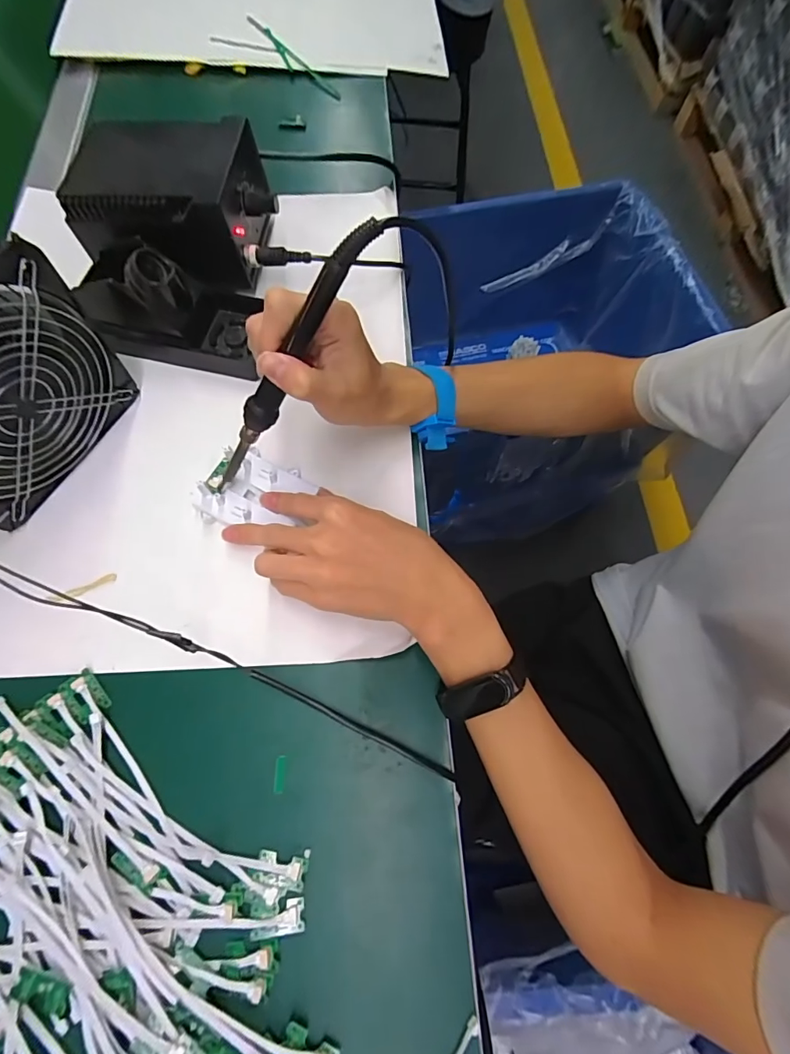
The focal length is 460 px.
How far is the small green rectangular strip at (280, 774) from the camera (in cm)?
29.7
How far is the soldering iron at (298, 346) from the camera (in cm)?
28.9
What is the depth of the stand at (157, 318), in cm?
39.0
